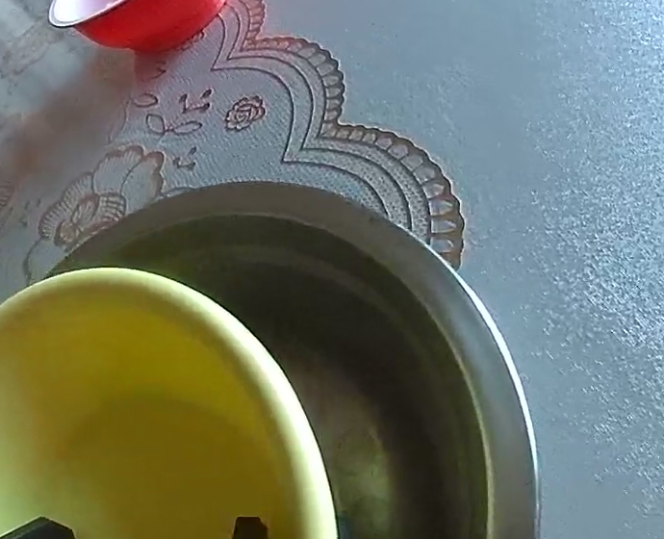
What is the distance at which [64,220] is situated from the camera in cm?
27.4

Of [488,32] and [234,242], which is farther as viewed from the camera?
[488,32]

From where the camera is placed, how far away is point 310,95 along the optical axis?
0.816 ft

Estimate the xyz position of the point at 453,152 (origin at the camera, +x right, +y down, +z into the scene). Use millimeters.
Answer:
(43, -43, 207)

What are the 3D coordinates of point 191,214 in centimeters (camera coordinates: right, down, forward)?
(-3.9, -1.6, 16.1)

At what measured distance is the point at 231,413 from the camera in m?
0.124

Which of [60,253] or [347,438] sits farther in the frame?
[60,253]

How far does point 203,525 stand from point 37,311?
0.206 ft

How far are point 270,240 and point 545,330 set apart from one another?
3.25 inches

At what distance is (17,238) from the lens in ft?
0.941

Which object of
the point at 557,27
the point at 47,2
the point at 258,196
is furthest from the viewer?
the point at 47,2

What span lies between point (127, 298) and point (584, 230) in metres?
0.137

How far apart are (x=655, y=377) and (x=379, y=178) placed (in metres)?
0.116

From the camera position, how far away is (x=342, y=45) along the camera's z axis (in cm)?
25.9

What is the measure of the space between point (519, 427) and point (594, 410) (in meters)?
0.059

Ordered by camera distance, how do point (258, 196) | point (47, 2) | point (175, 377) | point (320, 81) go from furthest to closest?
point (47, 2) → point (320, 81) → point (258, 196) → point (175, 377)

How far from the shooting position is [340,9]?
10.83 inches

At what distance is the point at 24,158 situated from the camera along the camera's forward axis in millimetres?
324

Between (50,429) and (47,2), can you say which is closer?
(50,429)

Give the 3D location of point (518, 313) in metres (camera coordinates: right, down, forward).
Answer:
(0.056, 0.012, 0.171)

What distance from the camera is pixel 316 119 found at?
24.0 cm

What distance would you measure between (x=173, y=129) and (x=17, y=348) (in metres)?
0.174

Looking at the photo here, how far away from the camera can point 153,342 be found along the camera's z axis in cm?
12.1
